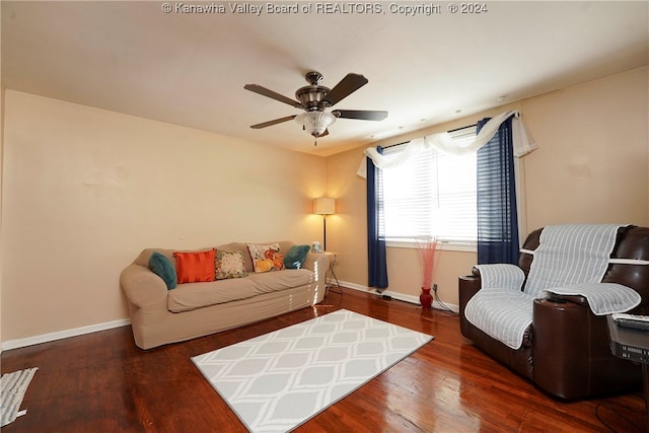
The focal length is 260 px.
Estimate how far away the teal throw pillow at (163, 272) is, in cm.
264.8
